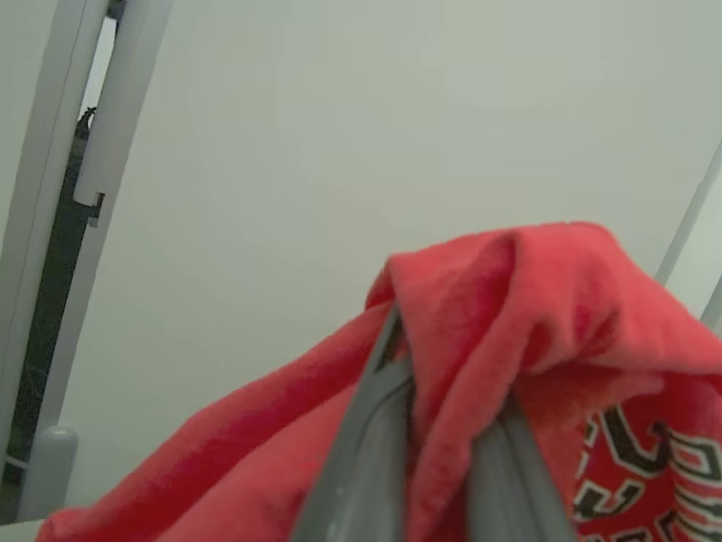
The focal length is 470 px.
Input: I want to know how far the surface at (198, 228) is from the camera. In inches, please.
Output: 20.9in, roughly.
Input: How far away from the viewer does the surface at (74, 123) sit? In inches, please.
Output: Roughly 18.0in.
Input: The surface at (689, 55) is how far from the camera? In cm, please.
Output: Around 77.0cm.
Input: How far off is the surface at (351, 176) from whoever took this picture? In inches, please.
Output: 22.9in, roughly.
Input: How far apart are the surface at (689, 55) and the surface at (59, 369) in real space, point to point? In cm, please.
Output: Somewhere around 106.4cm.
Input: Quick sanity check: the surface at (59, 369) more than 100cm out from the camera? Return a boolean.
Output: false
